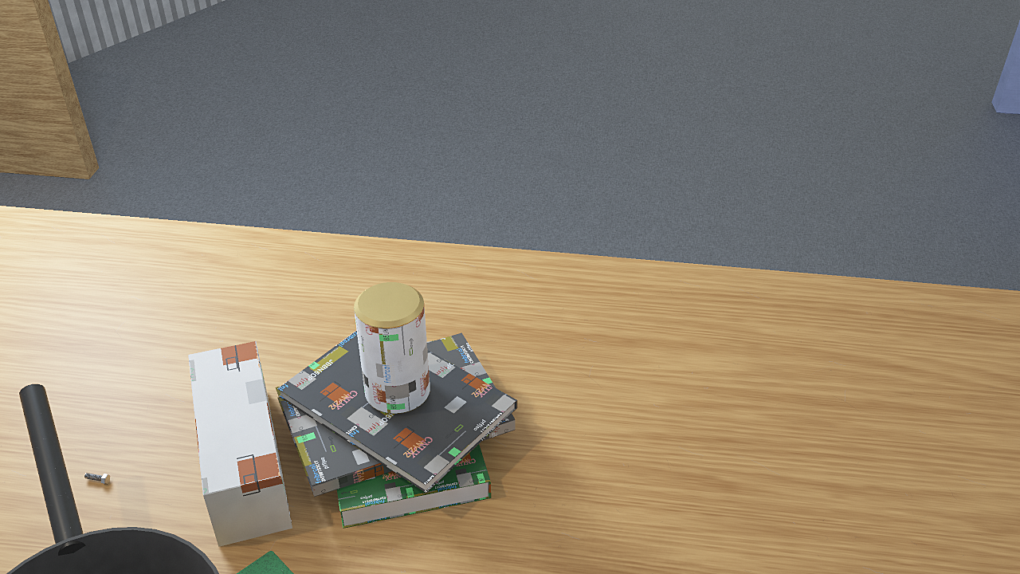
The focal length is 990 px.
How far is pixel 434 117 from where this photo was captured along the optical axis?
3.374 metres

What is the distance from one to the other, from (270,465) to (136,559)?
138 mm

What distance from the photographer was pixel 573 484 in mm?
988

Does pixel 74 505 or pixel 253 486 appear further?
pixel 253 486

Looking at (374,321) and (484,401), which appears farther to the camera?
(484,401)

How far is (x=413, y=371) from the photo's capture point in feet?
3.140

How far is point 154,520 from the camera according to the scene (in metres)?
0.953

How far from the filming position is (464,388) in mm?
1016

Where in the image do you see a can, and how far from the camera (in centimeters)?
(393, 347), 92.7 centimeters

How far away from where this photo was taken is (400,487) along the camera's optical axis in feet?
3.124

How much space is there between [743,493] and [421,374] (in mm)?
339

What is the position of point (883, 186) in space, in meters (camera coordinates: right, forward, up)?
(1.147, 3.043, 0.307)

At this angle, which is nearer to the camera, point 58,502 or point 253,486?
point 58,502

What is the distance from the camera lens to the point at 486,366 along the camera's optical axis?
3.675 ft

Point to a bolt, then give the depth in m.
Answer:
[98, 477], 0.986 m

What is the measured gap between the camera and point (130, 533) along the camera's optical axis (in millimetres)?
807

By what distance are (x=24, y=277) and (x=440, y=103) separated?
91.52 inches

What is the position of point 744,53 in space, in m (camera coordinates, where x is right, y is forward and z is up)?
(0.889, 3.753, 0.883)

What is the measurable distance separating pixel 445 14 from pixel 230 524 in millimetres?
3383
